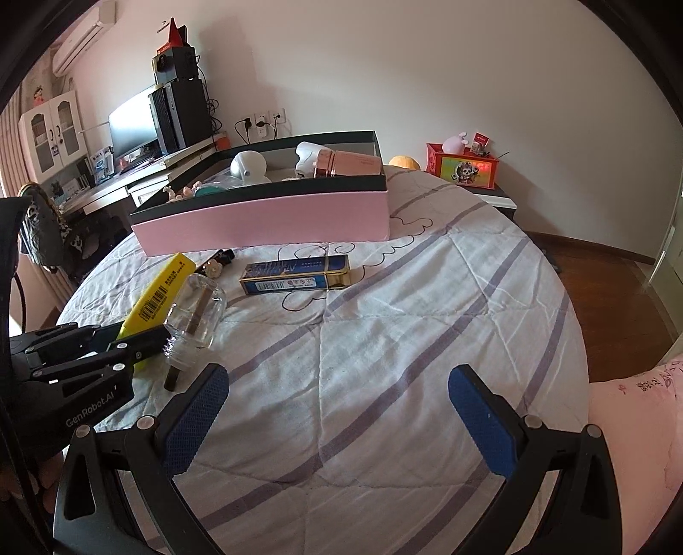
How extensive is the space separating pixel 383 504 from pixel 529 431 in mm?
65

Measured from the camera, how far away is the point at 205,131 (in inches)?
42.68

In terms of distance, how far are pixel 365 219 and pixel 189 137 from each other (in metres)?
1.28

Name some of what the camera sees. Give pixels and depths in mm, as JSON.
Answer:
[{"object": "copper cylinder", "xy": [346, 165], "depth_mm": 193}, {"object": "striped bedspread", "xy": [406, 342], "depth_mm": 142}, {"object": "pink box", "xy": [265, 218], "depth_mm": 218}, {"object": "blue-and-gold carton", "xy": [295, 273], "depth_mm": 179}]

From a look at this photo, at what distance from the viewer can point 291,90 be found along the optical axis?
103.6 cm

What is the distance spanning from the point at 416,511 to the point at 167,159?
1.26 metres

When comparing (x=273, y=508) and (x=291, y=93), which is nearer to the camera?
(x=273, y=508)

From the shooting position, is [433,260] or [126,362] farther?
[433,260]

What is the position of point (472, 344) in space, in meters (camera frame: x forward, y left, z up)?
(0.134, -0.078, -0.030)

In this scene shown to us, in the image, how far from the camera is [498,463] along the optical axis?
0.193ft

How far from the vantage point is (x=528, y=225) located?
1.34m

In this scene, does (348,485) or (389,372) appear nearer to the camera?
(348,485)

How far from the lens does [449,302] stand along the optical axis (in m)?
0.16

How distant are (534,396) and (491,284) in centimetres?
8.9

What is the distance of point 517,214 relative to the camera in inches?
51.40

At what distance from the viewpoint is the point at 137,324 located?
0.458 feet

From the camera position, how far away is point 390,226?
23.7cm

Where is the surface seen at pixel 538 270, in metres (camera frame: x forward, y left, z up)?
(0.171, -0.168, 0.018)
